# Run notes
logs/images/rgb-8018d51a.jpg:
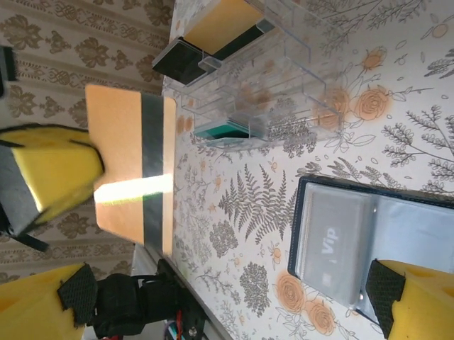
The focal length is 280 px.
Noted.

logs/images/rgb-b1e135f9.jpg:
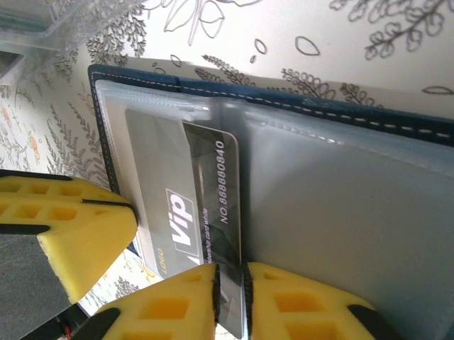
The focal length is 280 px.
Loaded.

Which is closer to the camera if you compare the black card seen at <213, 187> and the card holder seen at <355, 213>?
the card holder
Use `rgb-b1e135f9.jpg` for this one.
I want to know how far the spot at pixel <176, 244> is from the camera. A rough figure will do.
about 11 centimeters
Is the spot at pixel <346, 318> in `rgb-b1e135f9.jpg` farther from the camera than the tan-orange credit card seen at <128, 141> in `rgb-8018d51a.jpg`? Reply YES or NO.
NO
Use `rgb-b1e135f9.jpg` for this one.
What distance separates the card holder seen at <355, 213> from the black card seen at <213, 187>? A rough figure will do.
about 4 centimeters
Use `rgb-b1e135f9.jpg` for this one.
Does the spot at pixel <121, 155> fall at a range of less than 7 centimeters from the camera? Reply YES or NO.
NO
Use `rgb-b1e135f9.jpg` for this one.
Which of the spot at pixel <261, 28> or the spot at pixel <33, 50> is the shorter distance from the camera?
the spot at pixel <261, 28>
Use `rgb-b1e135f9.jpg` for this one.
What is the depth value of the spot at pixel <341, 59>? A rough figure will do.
about 6 centimeters
